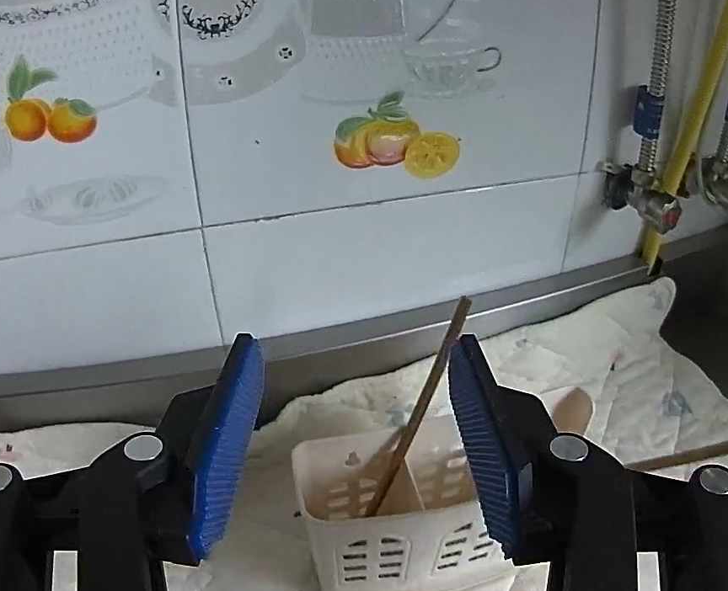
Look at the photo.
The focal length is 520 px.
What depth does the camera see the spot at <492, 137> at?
Roughly 38.8 centimeters.
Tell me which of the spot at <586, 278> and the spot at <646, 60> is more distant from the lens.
The spot at <586, 278> sits farther back.
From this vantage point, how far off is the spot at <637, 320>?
53.4 centimeters.
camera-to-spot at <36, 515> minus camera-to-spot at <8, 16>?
Around -15.9 centimeters, I think.
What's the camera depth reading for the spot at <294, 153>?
It's roughly 34.5 centimeters from the lens.
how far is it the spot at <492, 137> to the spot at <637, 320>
Somewhere around 30.0 centimeters.
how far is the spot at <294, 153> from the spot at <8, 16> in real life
roughly 21.8 centimeters
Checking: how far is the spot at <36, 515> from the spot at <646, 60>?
I get 51.6 centimeters.
